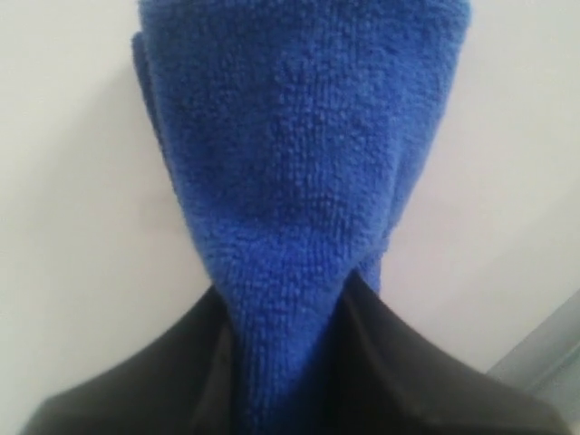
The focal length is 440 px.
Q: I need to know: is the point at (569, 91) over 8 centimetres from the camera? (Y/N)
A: Y
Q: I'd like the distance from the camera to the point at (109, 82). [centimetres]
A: Approximately 12.6 centimetres.
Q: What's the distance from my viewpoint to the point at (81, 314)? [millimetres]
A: The camera is 145 millimetres from the point at (81, 314).
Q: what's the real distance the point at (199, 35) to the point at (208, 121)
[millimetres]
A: That's roughly 16 millimetres.
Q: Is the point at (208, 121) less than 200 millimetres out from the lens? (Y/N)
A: Y
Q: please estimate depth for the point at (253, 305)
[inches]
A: It's roughly 3.4 inches from the lens.
